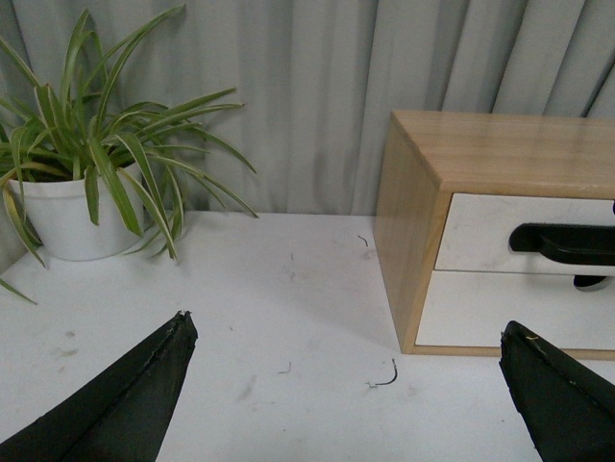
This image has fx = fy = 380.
Suppose a sheet of paper hides the photo's right half. Would most of the handle be hidden?

Yes.

If the frame stays fixed, which way must the picture move to put the drawer near 481,221 in the centre, right or left?

Left.

